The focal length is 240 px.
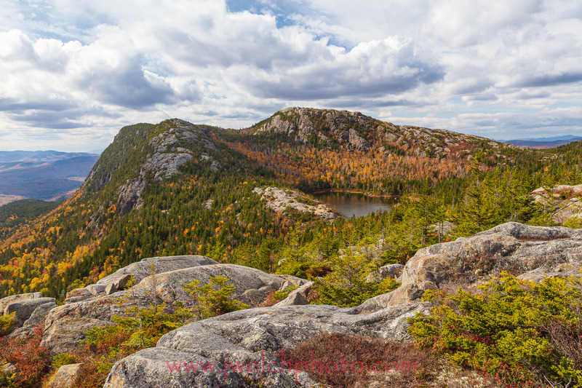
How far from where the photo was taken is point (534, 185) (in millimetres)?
65625

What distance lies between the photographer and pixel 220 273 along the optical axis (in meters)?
26.8

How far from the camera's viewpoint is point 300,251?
65.4 meters

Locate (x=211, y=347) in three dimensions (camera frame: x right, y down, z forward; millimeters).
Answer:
(-2923, 5633, 8961)

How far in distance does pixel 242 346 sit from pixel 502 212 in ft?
176

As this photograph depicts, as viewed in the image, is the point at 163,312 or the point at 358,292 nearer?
the point at 163,312

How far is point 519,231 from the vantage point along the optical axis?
21.6 metres

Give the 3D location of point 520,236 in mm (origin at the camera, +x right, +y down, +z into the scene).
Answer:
(19915, 3661, 21188)

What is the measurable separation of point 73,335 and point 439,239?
2175 inches

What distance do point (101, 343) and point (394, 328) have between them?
1792cm

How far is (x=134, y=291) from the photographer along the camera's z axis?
21438 millimetres

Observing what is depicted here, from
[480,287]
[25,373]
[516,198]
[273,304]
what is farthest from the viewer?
[516,198]

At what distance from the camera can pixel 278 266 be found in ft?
212

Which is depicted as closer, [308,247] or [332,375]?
[332,375]

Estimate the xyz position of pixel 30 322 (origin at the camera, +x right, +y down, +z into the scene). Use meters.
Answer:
(-23.76, 11.67, 22.25)

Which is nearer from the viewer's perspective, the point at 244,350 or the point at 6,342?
the point at 244,350

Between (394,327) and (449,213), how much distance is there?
188 ft

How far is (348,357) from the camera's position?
30.9 ft

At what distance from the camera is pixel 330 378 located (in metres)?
8.38

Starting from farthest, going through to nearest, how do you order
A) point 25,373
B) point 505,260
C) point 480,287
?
point 505,260 → point 25,373 → point 480,287

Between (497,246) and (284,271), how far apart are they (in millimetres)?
36385

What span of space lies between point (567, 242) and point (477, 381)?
1664cm

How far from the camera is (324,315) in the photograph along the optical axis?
42.7 feet
